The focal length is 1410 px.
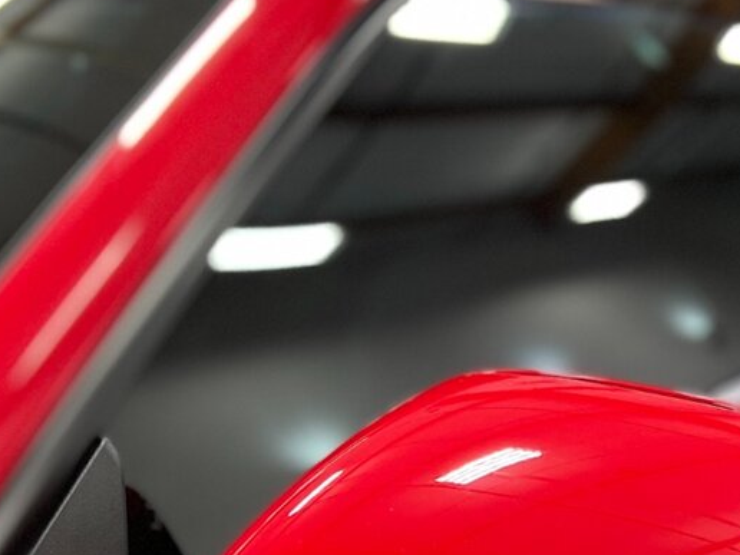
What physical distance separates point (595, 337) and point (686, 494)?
0.40m

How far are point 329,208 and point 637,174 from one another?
267 millimetres

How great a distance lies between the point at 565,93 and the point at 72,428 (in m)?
0.47

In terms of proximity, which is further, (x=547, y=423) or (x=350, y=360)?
(x=350, y=360)

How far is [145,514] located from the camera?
641mm

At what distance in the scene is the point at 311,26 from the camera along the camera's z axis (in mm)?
827

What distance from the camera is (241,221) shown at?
744mm

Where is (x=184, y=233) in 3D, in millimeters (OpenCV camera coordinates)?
(-93, -22, 714)

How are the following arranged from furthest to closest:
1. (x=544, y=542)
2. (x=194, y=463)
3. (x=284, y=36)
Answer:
1. (x=284, y=36)
2. (x=194, y=463)
3. (x=544, y=542)

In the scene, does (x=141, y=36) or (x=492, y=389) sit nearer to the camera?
(x=492, y=389)

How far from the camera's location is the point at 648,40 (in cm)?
105

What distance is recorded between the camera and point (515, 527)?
1.59 feet

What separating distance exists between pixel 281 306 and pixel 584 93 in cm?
33

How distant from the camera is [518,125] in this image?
3.04ft

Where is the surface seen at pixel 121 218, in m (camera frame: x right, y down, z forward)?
(-0.12, -0.03, 0.70)

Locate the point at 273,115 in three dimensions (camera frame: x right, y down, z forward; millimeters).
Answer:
(-53, -88, 782)

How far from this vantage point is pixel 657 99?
1.02m

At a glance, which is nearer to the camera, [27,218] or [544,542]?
[544,542]

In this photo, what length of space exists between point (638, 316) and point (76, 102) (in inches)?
14.9

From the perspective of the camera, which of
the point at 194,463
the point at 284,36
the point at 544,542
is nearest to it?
the point at 544,542

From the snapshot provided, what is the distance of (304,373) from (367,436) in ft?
0.68

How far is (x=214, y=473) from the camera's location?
0.69 metres

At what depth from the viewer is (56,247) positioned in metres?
0.69
